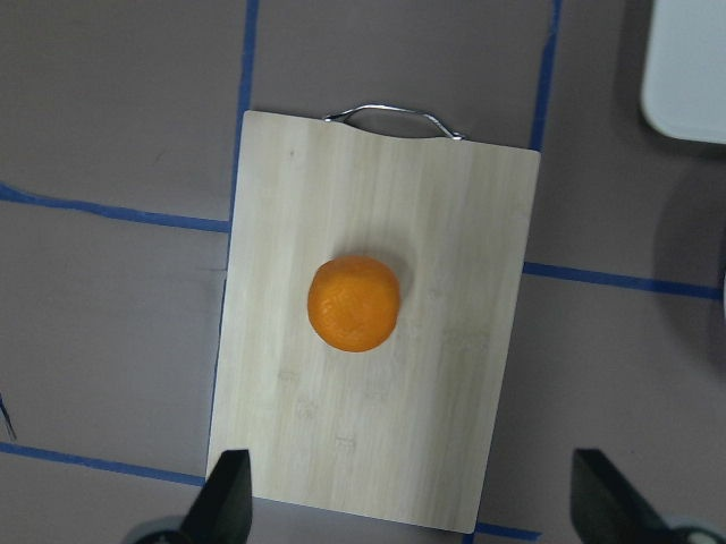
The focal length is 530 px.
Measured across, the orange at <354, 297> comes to 6 centimeters.
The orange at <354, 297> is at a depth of 37 centimeters.
